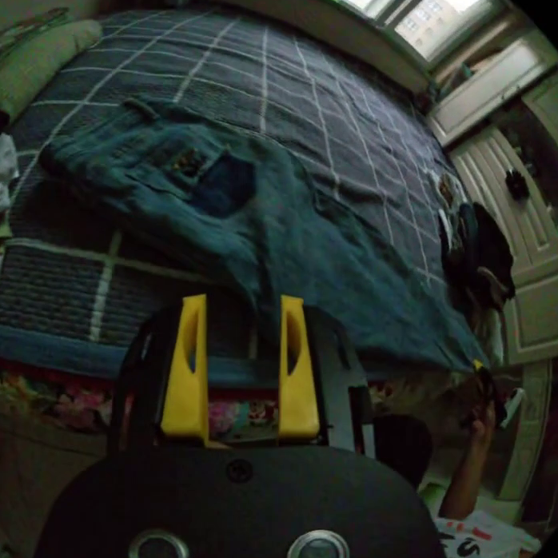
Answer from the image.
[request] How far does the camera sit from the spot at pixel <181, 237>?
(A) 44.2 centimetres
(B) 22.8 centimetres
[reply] (B) 22.8 centimetres
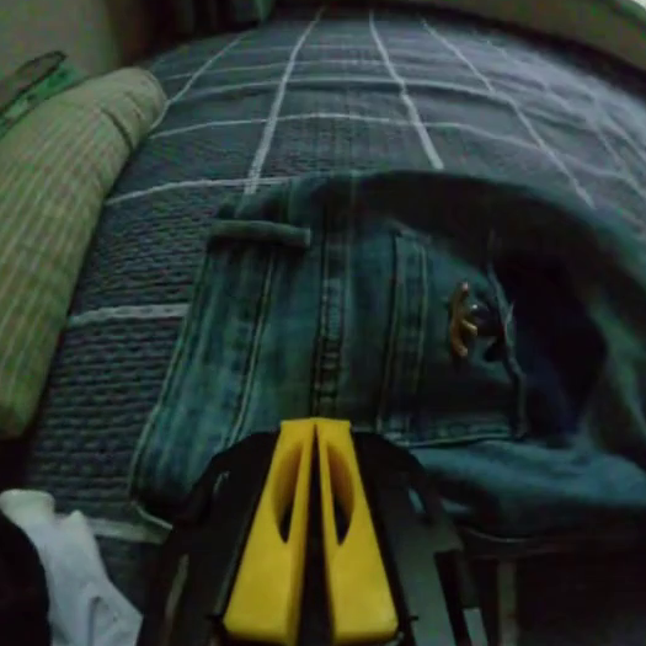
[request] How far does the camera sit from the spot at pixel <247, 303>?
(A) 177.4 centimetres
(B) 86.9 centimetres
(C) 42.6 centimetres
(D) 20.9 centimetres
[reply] (D) 20.9 centimetres
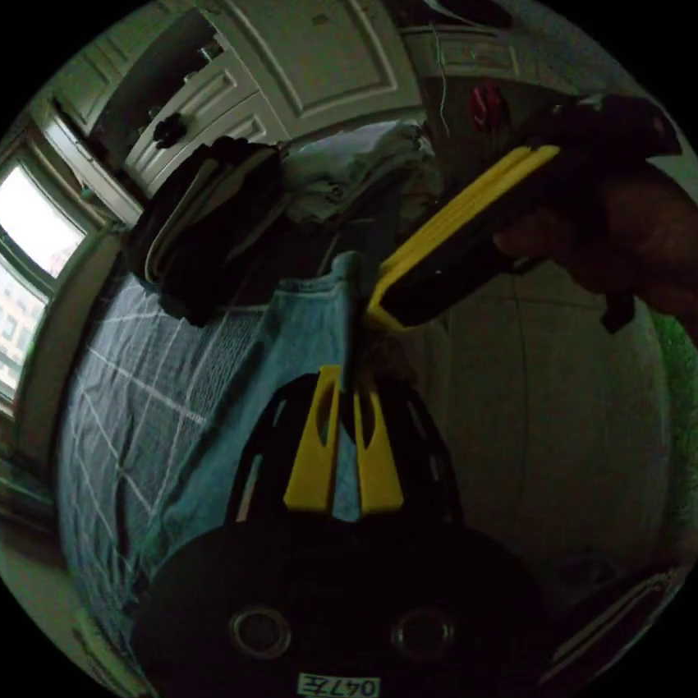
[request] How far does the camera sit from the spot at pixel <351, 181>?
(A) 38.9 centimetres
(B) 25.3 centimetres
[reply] (A) 38.9 centimetres
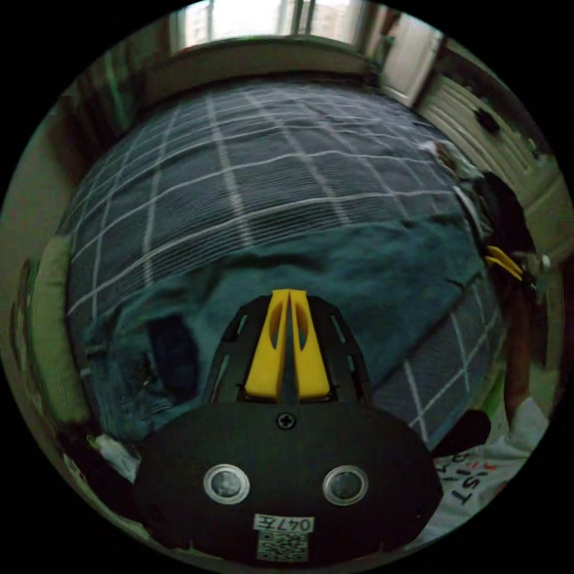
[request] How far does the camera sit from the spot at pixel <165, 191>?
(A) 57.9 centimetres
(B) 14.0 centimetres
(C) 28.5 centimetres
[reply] (C) 28.5 centimetres
